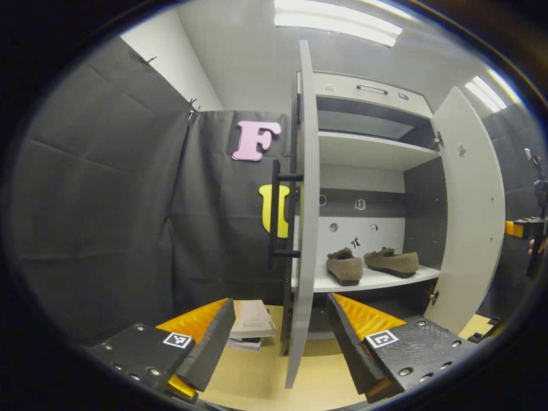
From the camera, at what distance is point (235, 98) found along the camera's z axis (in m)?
2.431

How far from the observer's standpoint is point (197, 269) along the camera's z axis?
92.5 cm

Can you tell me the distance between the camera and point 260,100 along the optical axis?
2.462 metres

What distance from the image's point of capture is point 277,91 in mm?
2191

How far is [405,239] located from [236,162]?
1024 millimetres

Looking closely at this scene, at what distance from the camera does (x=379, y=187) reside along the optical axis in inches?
27.76

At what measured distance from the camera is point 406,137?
0.592 meters

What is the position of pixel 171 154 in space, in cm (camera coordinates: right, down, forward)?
(-61.5, -34.6, 93.5)

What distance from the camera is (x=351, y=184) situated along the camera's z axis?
72.1 cm

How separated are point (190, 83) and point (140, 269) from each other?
2100mm

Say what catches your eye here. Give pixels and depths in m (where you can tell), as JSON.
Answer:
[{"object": "white shoe cabinet", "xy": [367, 151], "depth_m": 0.548}, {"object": "wooden tabletop", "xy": [252, 377]}]

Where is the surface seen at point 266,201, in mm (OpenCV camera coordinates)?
(-43, -23, 1007)

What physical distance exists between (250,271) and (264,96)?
270.6cm

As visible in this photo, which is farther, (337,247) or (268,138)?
(268,138)

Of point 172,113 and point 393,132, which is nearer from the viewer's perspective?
point 393,132

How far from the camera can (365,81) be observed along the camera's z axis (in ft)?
1.488

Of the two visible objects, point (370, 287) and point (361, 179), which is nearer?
point (370, 287)

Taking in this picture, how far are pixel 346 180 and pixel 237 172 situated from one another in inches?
24.37
